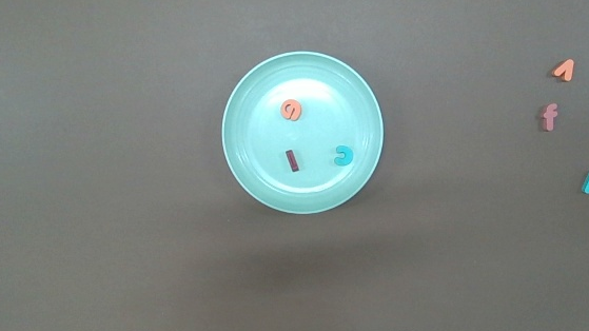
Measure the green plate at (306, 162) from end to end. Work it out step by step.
Real size: about 19.7 cm
Edge pixels: (302, 52), (302, 213)
Size in pixels = 213 - 52 = 161 px
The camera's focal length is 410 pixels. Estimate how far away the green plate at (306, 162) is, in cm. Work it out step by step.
Distance = focal length * real size / size in pixels = 410 * 19.7 / 161 = 50.2 cm
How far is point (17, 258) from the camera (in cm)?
56.5
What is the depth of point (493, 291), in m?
0.56
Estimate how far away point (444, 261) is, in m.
0.55
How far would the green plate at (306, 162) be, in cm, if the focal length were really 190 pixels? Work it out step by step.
Distance = focal length * real size / size in pixels = 190 * 19.7 / 161 = 23.2 cm
